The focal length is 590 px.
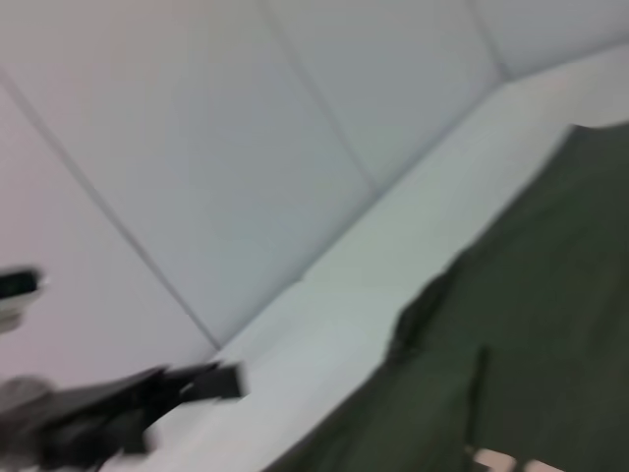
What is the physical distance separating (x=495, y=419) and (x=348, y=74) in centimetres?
73.0

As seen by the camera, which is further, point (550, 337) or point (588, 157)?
point (588, 157)

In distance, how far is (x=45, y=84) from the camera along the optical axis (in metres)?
0.783

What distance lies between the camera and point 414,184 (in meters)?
1.014

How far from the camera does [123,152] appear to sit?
0.839 metres

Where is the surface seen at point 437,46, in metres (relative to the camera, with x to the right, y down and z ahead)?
(0.222, -0.361, 1.130)

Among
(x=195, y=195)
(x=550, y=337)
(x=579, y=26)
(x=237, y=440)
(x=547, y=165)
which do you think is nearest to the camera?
(x=550, y=337)

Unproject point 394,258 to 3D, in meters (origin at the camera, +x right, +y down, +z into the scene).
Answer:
(0.100, 0.027, 0.802)

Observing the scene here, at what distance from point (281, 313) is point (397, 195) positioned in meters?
0.300

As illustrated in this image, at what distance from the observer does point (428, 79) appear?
44.24 inches

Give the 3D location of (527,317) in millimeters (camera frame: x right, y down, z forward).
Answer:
(180, 68, 520)

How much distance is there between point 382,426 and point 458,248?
0.915ft

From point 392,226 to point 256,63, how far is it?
335mm

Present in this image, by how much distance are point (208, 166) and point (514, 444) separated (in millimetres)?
631

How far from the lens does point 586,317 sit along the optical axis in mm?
476

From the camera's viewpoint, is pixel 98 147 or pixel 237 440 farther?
pixel 98 147

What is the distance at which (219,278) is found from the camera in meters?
0.916

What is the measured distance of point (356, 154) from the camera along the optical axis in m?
1.048

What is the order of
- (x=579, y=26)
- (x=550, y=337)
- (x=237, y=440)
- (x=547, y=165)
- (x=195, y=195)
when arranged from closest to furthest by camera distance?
(x=550, y=337) → (x=237, y=440) → (x=547, y=165) → (x=195, y=195) → (x=579, y=26)

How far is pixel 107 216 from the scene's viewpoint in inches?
32.68

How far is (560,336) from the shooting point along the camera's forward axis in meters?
0.473

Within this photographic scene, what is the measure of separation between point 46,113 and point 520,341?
2.121ft

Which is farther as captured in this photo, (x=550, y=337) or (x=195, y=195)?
(x=195, y=195)
